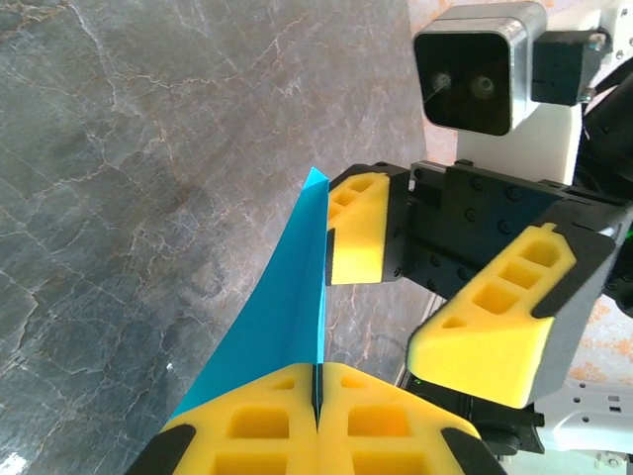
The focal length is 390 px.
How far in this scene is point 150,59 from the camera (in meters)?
0.177

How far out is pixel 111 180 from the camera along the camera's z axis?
16.0cm

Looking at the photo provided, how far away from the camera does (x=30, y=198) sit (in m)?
0.135

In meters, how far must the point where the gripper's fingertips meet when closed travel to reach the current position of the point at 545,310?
0.068

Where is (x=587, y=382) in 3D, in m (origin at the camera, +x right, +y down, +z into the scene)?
(0.278, 0.146, 0.390)

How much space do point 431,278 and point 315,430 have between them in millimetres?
155

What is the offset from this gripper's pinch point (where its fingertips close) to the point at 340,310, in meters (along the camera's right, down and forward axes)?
(0.024, 0.028, 0.246)

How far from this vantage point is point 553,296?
112 millimetres

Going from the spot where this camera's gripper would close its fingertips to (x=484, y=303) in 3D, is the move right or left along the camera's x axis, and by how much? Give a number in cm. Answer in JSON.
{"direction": "right", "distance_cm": 5.4}

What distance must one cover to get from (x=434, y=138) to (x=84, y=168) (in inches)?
23.15

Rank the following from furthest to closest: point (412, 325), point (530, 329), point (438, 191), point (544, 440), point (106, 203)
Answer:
point (412, 325) → point (544, 440) → point (438, 191) → point (106, 203) → point (530, 329)

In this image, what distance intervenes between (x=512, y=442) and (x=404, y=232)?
1.074ft

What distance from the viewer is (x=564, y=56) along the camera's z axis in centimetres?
12.5

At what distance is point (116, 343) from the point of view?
16.1 centimetres

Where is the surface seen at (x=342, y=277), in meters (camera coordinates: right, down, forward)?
(0.014, 0.018, 0.180)

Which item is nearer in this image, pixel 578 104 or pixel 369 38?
pixel 578 104

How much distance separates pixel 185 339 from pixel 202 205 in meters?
0.069

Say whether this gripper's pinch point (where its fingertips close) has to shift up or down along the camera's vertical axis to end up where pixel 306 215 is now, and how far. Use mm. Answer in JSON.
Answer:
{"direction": "up", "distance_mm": 42}

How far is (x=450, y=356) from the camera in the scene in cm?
11.5

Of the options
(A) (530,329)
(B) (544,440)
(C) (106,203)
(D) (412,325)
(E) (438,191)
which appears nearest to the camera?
(A) (530,329)

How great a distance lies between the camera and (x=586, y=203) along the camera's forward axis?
0.137 m

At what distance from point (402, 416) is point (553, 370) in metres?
0.084

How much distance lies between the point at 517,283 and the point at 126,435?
0.166 m

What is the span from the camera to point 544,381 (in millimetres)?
122

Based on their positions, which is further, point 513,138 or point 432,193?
point 432,193

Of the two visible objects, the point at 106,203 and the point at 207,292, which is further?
the point at 207,292

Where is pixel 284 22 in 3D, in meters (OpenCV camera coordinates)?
(-0.019, -0.152, 0.272)
